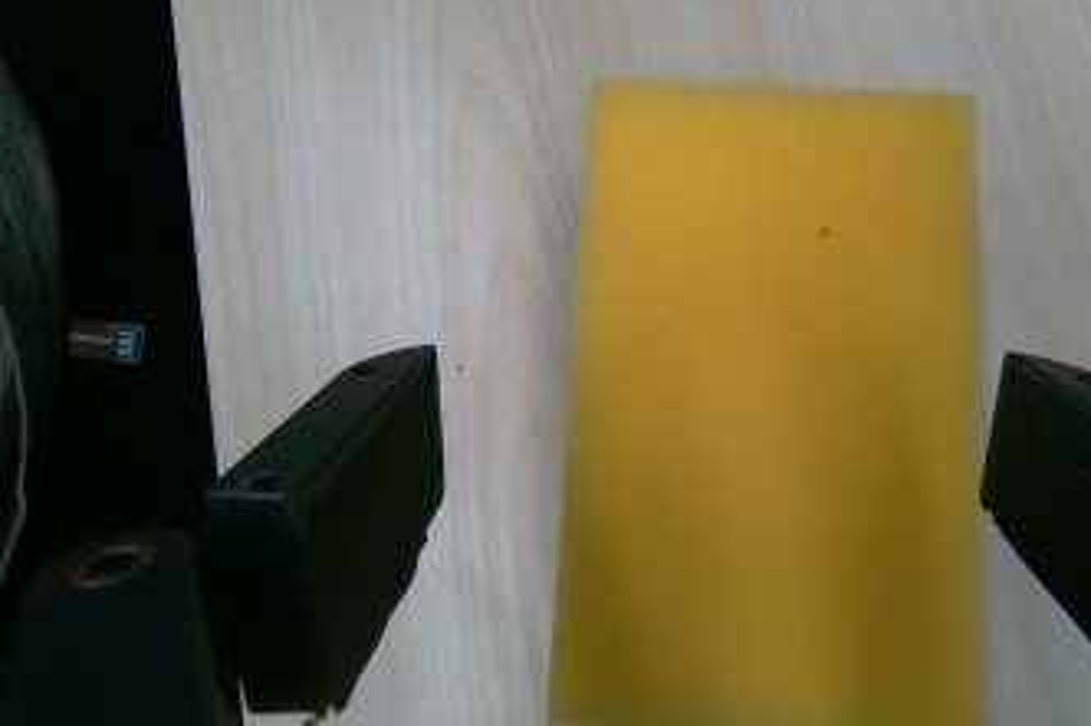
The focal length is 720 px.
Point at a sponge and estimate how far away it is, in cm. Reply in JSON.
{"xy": [777, 399], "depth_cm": 11.8}
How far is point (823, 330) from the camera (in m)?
0.120
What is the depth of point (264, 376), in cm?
15.6
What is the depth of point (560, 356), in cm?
15.6
